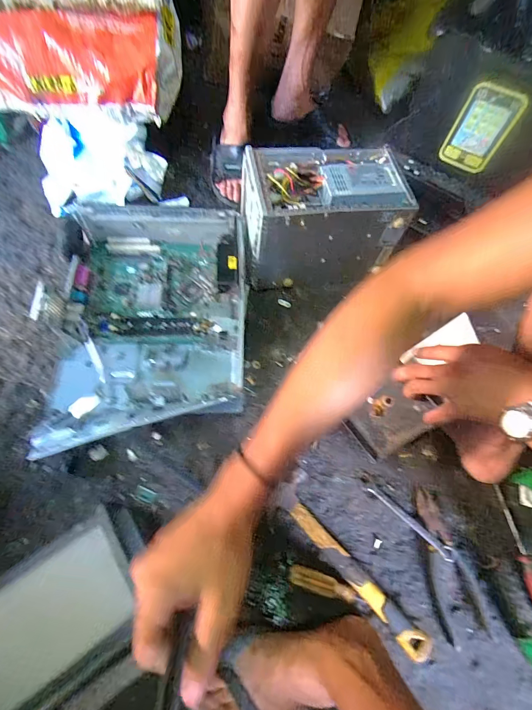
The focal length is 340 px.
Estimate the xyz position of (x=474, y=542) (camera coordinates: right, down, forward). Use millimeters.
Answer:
(327, 294, 534)

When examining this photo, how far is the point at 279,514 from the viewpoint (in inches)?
20.26

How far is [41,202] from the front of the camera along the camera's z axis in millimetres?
792

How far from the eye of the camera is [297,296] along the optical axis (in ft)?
2.42

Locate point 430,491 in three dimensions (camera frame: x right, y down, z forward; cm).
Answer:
(27.1, 22.6, 56.2)

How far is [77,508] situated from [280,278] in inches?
20.89

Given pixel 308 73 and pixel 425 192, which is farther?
pixel 308 73

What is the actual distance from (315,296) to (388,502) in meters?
0.42

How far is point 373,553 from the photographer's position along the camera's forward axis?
51.8 centimetres

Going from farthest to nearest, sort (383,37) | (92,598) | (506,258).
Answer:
(383,37), (92,598), (506,258)

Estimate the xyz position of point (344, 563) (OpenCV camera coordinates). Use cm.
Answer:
(11.3, 30.0, 49.1)

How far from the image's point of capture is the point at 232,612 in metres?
0.24

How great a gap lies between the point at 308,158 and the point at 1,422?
0.71m

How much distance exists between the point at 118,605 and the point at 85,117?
91.7cm

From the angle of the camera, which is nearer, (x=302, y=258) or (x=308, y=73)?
(x=302, y=258)

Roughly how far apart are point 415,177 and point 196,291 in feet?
1.90

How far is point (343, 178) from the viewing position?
60.4 centimetres

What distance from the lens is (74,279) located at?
26.61 inches

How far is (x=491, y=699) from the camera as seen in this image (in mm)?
447

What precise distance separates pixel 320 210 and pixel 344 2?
63.4 cm

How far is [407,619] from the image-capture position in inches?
18.18

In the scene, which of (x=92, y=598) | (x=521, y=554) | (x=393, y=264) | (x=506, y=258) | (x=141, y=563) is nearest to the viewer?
(x=506, y=258)

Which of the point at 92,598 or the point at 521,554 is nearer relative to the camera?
the point at 92,598
